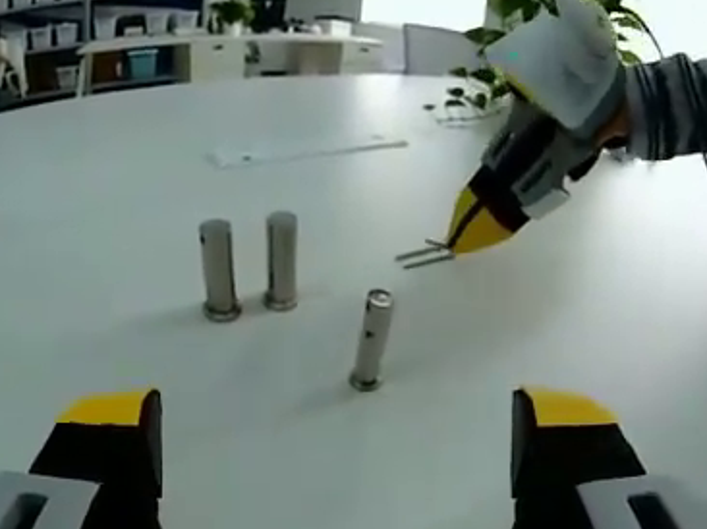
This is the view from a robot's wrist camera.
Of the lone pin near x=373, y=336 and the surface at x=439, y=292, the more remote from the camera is the surface at x=439, y=292.
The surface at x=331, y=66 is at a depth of 321 centimetres.
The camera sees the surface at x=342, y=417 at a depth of 21 centimetres.
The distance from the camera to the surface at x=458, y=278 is 33 centimetres.
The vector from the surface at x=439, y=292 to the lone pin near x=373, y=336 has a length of 12 centimetres.
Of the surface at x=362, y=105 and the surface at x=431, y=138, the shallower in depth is the surface at x=431, y=138.
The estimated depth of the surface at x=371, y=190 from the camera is 45 centimetres.
